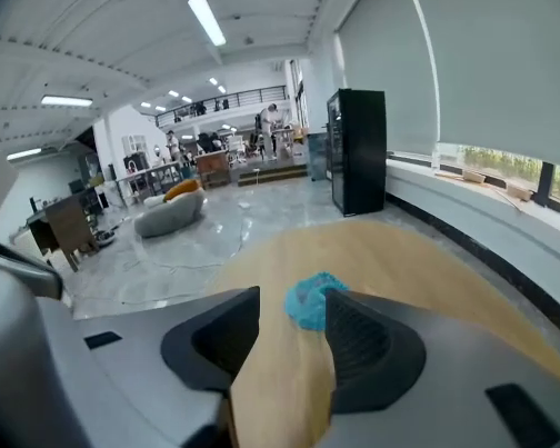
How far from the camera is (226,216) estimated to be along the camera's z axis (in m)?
1.850

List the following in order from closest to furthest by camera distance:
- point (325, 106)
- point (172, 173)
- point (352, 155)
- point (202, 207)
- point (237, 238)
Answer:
1. point (352, 155)
2. point (237, 238)
3. point (202, 207)
4. point (325, 106)
5. point (172, 173)

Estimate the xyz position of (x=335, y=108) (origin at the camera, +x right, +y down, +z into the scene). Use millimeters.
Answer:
(432, -927, 1112)

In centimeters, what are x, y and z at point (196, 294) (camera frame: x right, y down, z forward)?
(-46.8, 39.4, 86.5)

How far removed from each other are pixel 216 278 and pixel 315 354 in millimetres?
229

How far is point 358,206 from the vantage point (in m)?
1.338

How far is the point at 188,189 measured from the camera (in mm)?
1625

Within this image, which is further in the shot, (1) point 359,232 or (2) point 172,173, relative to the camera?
(2) point 172,173

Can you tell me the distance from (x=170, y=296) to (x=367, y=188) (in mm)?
1591

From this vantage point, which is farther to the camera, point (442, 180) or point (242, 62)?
point (242, 62)

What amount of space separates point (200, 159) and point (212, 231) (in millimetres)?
2402

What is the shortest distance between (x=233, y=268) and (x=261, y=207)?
1.619 meters

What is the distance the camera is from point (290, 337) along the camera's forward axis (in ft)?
0.648

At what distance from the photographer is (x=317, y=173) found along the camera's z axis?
2644 mm

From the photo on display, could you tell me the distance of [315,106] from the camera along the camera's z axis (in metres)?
3.218

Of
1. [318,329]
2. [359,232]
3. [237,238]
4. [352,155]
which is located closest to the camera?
[318,329]

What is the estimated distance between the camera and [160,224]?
1540mm

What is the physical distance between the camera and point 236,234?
4.705 feet

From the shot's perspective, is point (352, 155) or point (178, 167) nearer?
point (352, 155)

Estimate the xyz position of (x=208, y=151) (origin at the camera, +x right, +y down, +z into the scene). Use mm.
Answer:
(-1807, -1755, 3779)

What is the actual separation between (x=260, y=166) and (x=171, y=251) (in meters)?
3.021

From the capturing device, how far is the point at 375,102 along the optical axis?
0.949 metres

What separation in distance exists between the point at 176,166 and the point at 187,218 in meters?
2.611
